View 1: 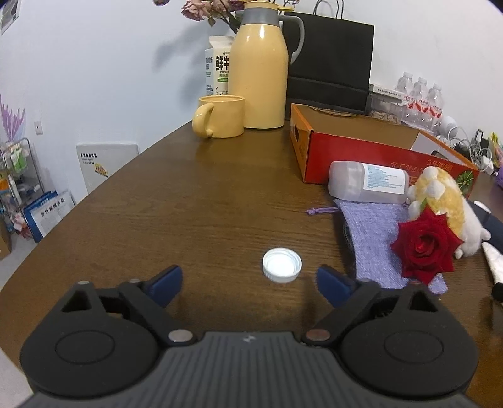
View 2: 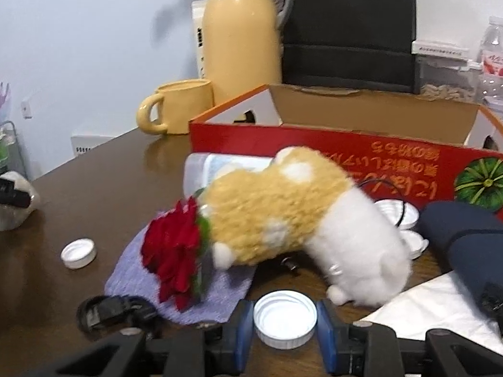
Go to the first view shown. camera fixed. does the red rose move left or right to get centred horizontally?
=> Left.
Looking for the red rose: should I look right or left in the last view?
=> Left.
